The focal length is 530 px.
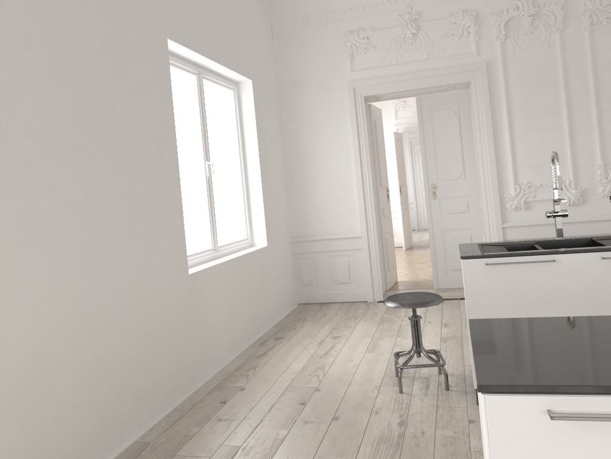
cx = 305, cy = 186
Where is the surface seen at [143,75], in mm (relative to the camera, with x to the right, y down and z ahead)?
(-1100, -757, 3583)

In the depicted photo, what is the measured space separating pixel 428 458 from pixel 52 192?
2284mm

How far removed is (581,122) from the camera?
18.4 feet

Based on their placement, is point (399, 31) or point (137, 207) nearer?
point (137, 207)

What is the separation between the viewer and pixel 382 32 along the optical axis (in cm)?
613

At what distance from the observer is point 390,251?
23.1 ft

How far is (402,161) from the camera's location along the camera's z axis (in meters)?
11.0

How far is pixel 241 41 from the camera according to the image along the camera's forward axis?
545cm

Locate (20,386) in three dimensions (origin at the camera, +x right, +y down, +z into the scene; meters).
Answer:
(-1.28, 0.89, 2.36)

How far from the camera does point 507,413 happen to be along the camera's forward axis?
1150mm

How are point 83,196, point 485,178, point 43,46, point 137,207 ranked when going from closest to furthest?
1. point 43,46
2. point 83,196
3. point 137,207
4. point 485,178

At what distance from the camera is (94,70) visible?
3080mm

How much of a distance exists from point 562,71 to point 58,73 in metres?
4.98

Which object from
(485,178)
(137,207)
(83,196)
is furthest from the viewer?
(485,178)

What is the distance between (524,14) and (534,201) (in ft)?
6.61

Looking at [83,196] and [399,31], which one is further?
[399,31]

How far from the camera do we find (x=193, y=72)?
4.71 meters

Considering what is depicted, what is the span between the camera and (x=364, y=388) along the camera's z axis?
140 inches

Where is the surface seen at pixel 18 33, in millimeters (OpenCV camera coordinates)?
(-1386, -742, 2544)

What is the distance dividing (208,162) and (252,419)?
2.33 metres

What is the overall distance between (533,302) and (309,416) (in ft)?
4.86

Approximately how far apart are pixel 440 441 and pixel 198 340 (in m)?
1.96

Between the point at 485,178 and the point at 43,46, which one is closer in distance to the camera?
the point at 43,46
